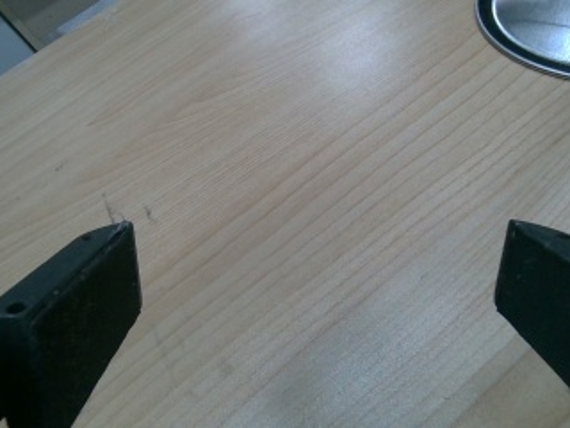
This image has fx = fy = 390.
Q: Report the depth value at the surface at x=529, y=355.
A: around 0.132 m
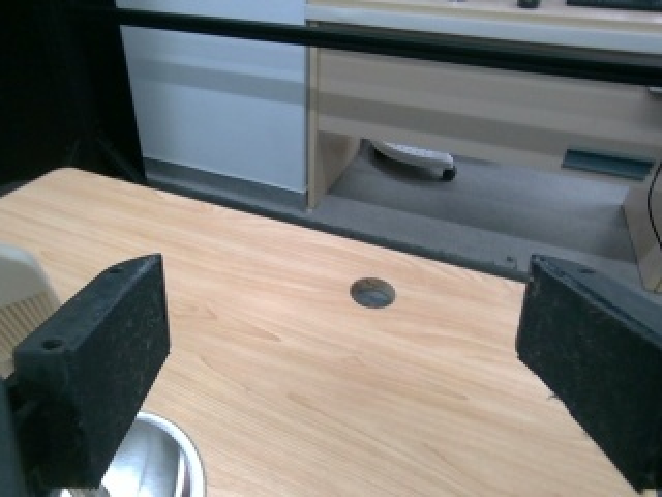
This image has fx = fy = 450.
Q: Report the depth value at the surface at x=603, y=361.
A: around 0.076 m
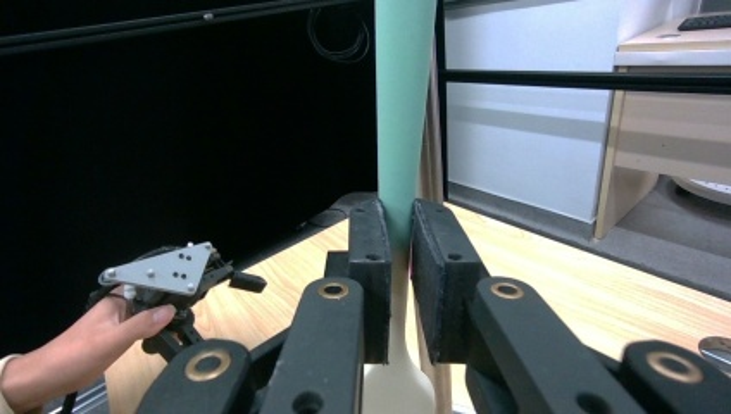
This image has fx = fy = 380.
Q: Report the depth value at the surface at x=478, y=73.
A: around 1.283 m
